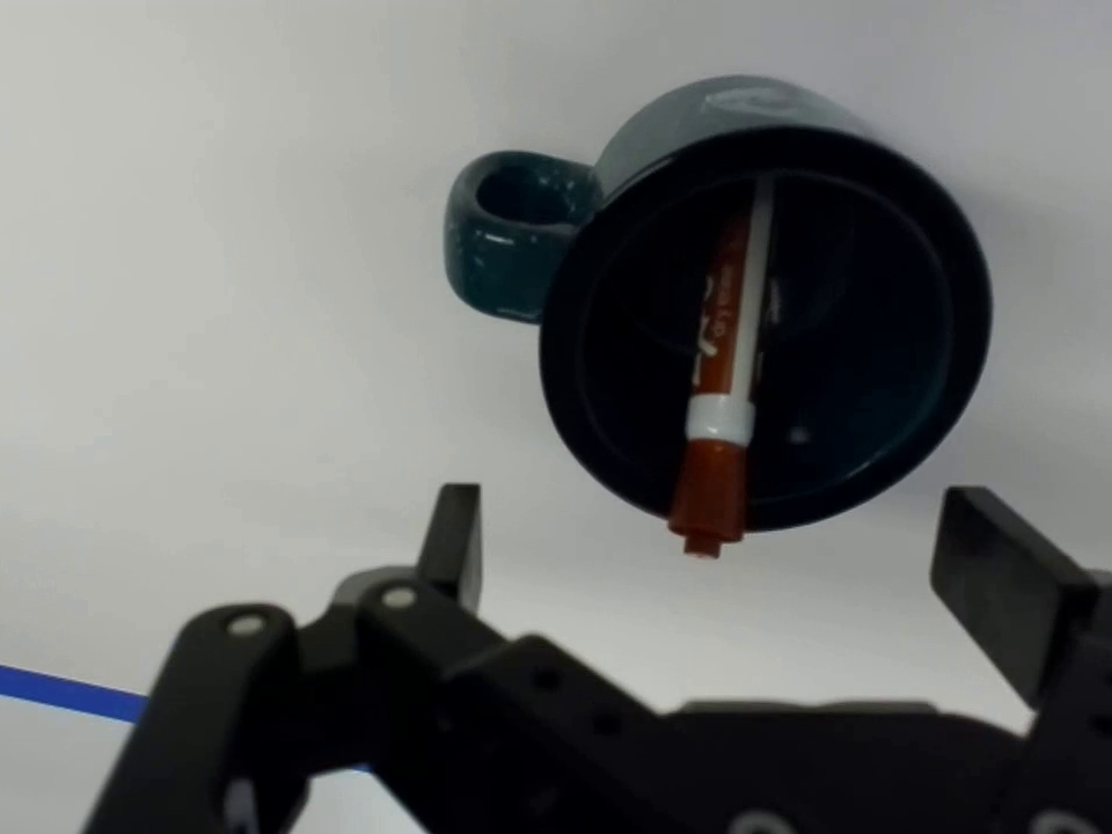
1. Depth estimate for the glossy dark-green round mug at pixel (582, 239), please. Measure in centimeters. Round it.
Estimated at 20 centimeters.
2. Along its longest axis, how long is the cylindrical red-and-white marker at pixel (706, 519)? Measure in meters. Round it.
It comes to about 0.09 meters.
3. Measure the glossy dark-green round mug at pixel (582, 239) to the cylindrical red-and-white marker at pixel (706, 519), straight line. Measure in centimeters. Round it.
Somewhere around 8 centimeters.
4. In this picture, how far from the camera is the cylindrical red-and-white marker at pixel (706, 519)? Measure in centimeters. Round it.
About 22 centimeters.
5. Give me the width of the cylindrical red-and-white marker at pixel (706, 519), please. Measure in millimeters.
Looks like 16 millimeters.
